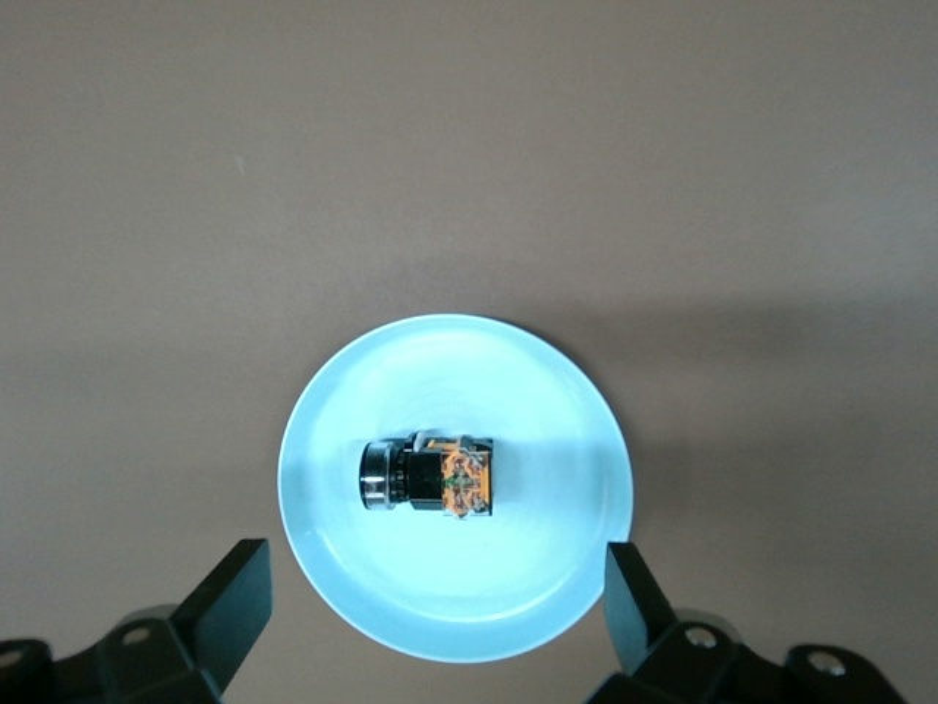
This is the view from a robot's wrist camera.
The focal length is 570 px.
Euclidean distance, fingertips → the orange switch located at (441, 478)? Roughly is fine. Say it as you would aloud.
Twelve centimetres.

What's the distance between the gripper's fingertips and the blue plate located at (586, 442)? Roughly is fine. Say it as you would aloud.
Fifteen centimetres.

